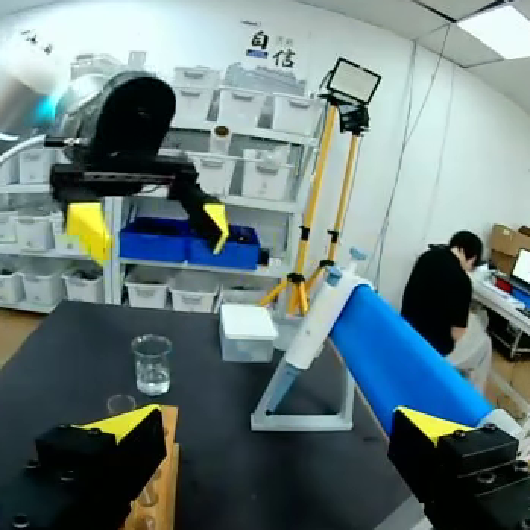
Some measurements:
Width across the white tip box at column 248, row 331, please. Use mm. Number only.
113
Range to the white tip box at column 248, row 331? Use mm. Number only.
617
